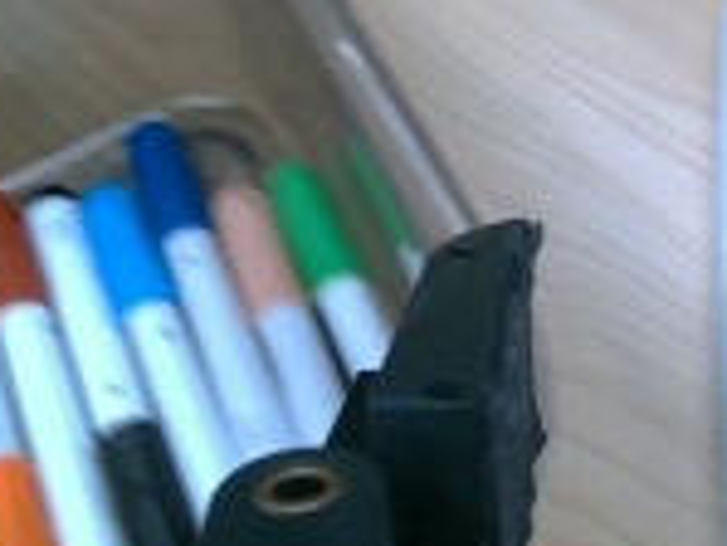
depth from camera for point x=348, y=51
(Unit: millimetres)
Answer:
197 mm.
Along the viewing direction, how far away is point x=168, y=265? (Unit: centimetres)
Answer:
Roughly 31.7 cm from the viewpoint.
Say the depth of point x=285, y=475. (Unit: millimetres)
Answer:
Close to 74 mm.
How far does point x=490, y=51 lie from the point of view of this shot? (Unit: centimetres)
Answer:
That's 35.2 cm.
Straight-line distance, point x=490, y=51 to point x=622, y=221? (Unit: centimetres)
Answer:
About 8.0 cm apart.
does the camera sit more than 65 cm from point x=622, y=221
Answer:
No
